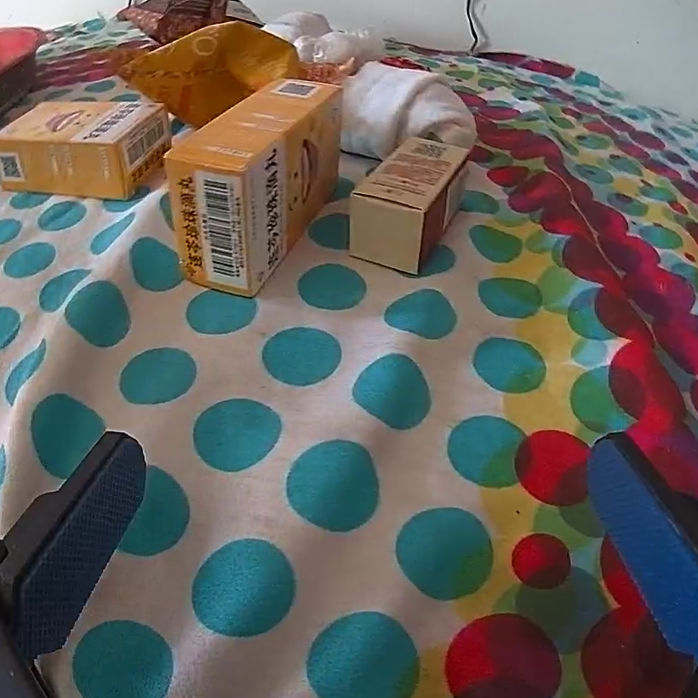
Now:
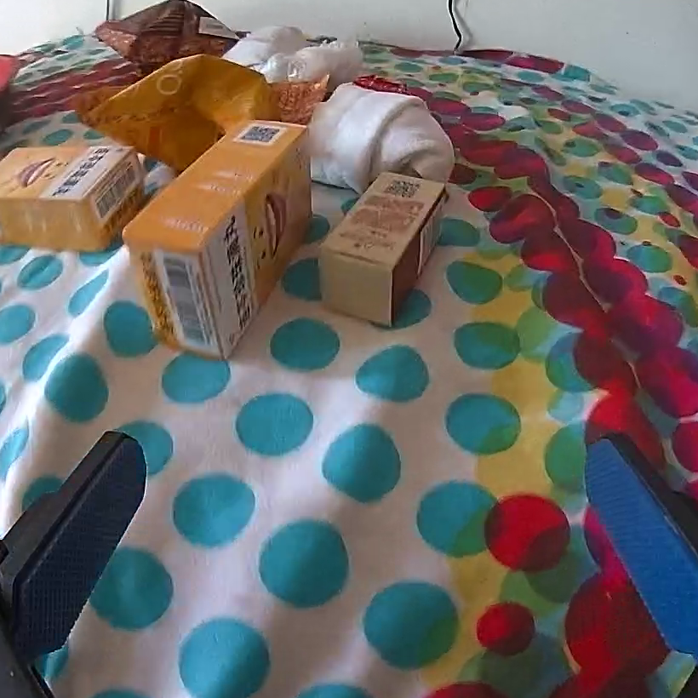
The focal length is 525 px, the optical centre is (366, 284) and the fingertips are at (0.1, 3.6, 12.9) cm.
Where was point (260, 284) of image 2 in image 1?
[290, 228]
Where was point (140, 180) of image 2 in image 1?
[168, 138]
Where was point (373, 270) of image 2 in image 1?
[405, 212]
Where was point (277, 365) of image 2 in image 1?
[305, 303]
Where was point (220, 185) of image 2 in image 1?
[261, 123]
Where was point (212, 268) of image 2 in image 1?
[252, 195]
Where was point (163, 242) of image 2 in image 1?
[205, 164]
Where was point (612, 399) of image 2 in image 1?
[633, 348]
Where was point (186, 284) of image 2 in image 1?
[225, 208]
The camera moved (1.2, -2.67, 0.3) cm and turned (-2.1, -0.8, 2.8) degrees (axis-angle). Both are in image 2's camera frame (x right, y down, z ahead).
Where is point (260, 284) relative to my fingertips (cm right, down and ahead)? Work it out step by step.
Same point in image 1: (290, 228)
Lens distortion: small
Corrected for the turn = (290, 228) rotated by (2.1, 0.8, -2.8) degrees = (294, 212)
Shift in y = 212 - 284 = -72 px
Pixels from centre = 212 - 284 = -72 px
Depth = (focal length * move down - pixels from centre * move ahead) / shift = (525 * (-2.67) - (-72) * 0.3) / (-72) = (-1401.75 - (-21.6)) / (-72) = -1380.15 / (-72) = 19.2 cm
Right of the camera = (x - centre x) * depth / focal length = (260 - 366) * 19.2 / 525 = -3.9 cm
Down from the camera = (y - centre y) * depth / focal length = (284 - 284) * 19.2 / 525 = 0.0 cm
From the fingertips = (right, down, depth) - fingertips = (-3.9, 0.0, 19.2) - (0.1, 3.6, 12.9) = (-4.0, -3.6, 6.3) cm
Would the fingertips close on that exact spot? no
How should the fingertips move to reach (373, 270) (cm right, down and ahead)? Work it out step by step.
Same point in image 1: (405, 212)
Lens distortion: small
Corrected for the turn = (405, 212) rotated by (2.1, 0.8, -2.8) degrees = (409, 190)
Shift in y = 190 - 270 = -80 px
Pixels from centre = 190 - 284 = -94 px
Depth = (focal length * move down - pixels from centre * move ahead) / shift = (525 * (-2.67) - (-94) * 0.3) / (-80) = (-1401.75 - (-28.2)) / (-80) = -1373.55 / (-80) = 17.2 cm
Right of the camera = (x - centre x) * depth / focal length = (373 - 366) * 17.2 / 525 = 0.2 cm
Down from the camera = (y - centre y) * depth / focal length = (270 - 284) * 17.2 / 525 = -0.5 cm
From the fingertips = (right, down, depth) - fingertips = (0.2, -0.5, 17.2) - (0.1, 3.6, 12.9) = (0.1, -4.1, 4.3) cm
Would the fingertips close on that exact spot? no
